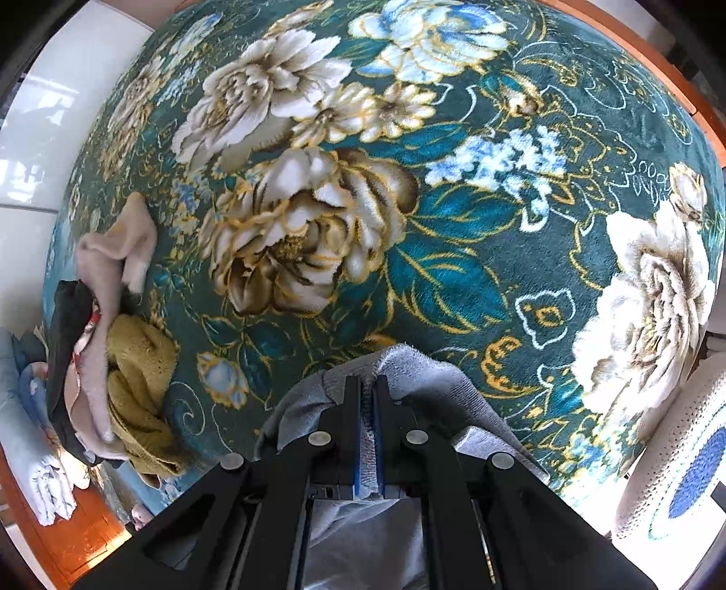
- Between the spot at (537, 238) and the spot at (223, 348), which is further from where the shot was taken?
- the spot at (223, 348)
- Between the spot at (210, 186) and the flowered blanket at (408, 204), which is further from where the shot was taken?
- the spot at (210, 186)
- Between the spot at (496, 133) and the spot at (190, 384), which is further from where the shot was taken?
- the spot at (190, 384)
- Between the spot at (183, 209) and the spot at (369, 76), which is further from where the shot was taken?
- the spot at (183, 209)
